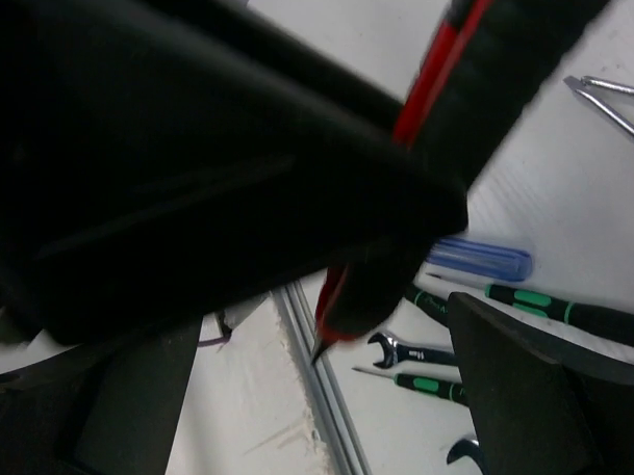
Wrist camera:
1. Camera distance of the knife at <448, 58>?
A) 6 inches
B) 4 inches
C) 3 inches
C
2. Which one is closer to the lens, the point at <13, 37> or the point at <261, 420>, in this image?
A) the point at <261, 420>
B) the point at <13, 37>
B
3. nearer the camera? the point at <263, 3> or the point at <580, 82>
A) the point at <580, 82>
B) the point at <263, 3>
A
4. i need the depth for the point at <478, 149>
3 inches
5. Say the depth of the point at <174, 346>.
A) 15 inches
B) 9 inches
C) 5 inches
C
